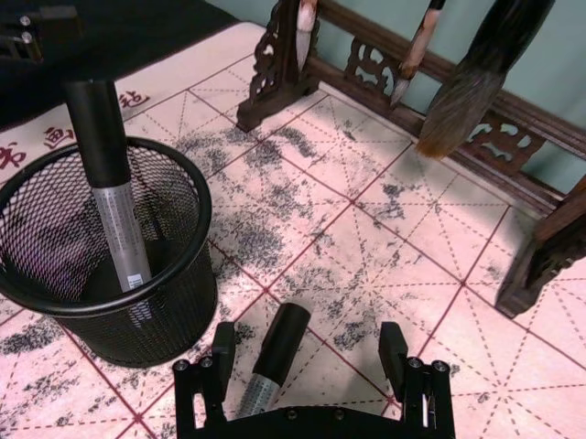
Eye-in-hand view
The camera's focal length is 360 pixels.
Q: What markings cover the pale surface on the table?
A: The pale surface is marked with a grid of solid red lines, dashed guide lines and scattered dark ink-like smudges.
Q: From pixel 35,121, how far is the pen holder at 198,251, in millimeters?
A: 257 millimeters.
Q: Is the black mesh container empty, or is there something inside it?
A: It is not empty, as a black and grey cylindrical object is standing inside it.
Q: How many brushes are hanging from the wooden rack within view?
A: Three brushes are visible hanging from the wooden rack.
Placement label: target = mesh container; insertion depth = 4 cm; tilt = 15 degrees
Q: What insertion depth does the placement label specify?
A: The placement label specifies an insertion depth of 4 cm.
